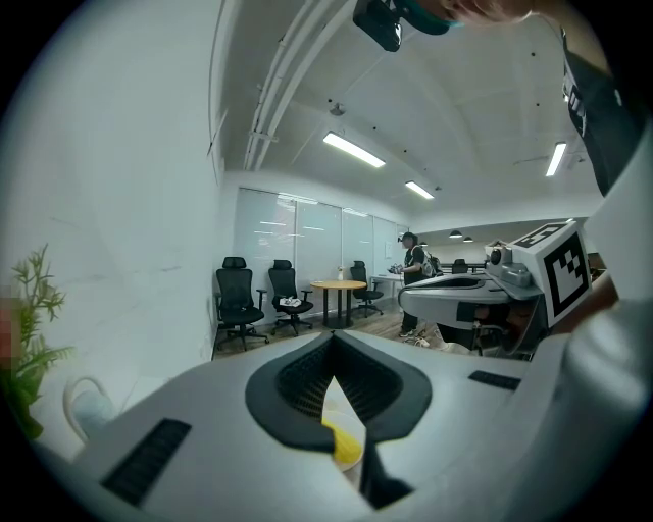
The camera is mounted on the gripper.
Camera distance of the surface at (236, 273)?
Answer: Close to 78.9in.
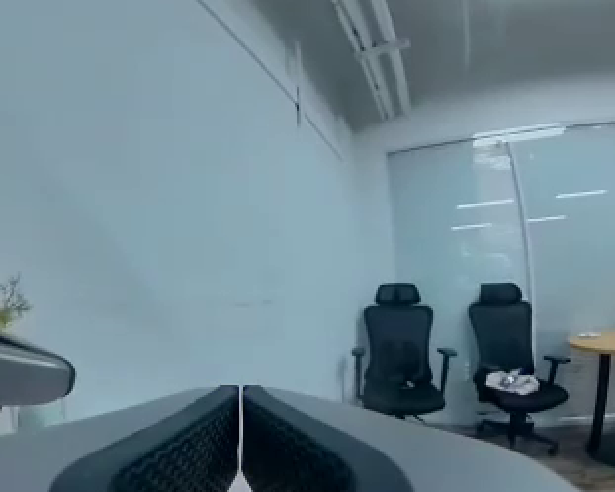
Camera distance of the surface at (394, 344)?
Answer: Close to 85.3in.
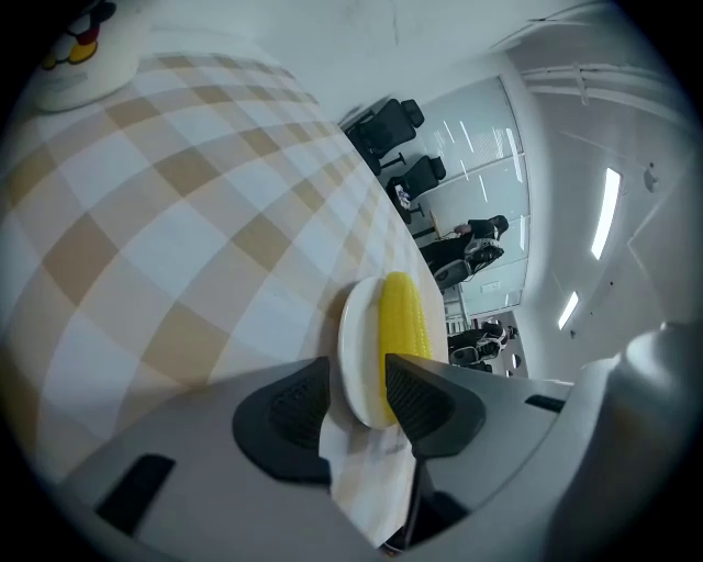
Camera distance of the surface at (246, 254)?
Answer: Close to 3.4in.
